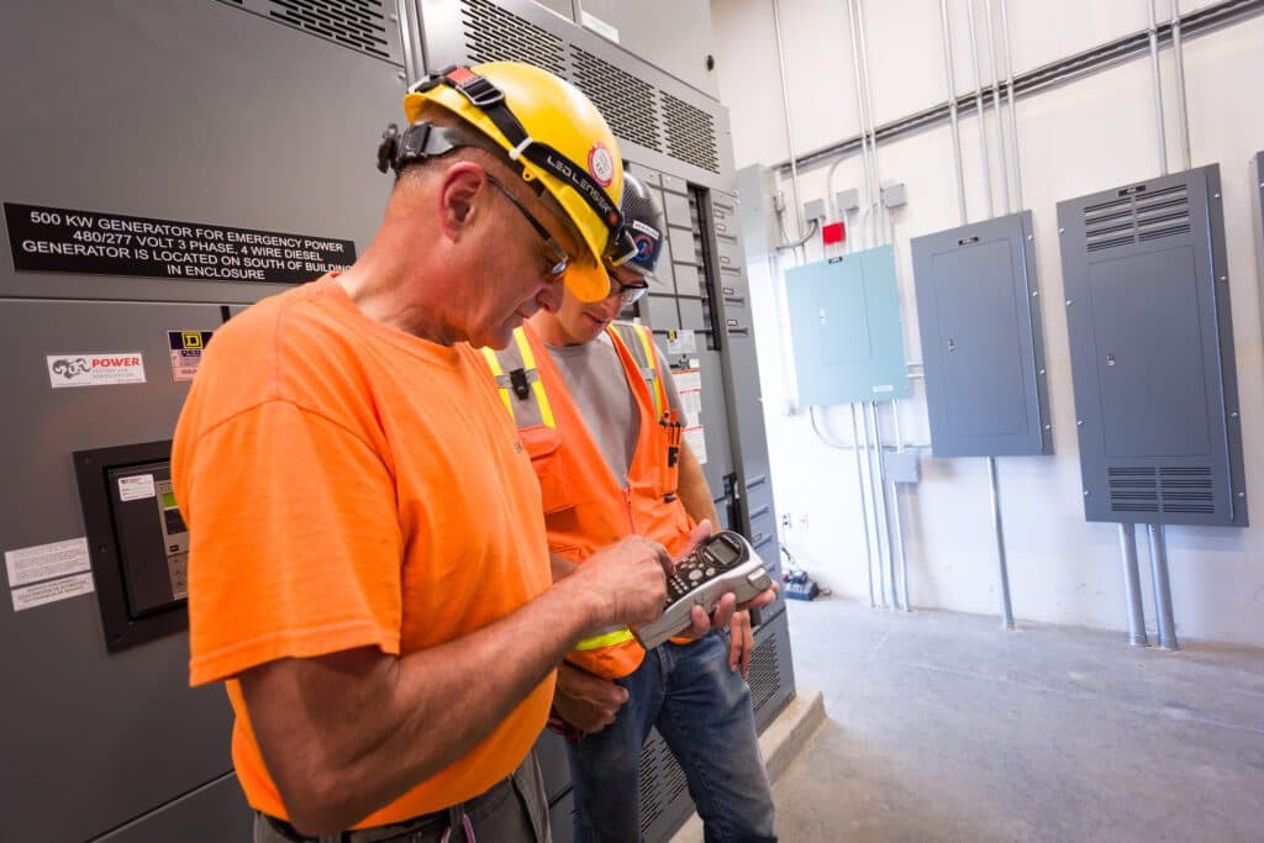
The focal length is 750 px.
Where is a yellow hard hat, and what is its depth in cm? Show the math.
Position in the image: (542, 148)
Edge pixels: (469, 67), (633, 252)
Span in the image = sqrt((633 - 469)^2 + (252 - 67)^2) = 247 px
Physical span ≈ 29.0 cm
Depth = focal length * physical span / span in the image = 750 * 29.0 / 247 = 88.1 cm
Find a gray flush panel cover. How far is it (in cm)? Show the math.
Position in the image: (1154, 352)
Edge pixels: (1139, 185), (1169, 523)
Span in the image = sqrt((1169 - 1139)^2 + (523 - 185)^2) = 339 px
Physical span ≈ 125.5 cm
Depth = focal length * physical span / span in the image = 750 * 125.5 / 339 = 277.7 cm
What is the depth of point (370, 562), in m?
0.663
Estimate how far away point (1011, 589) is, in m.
3.435
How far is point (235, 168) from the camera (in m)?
1.250
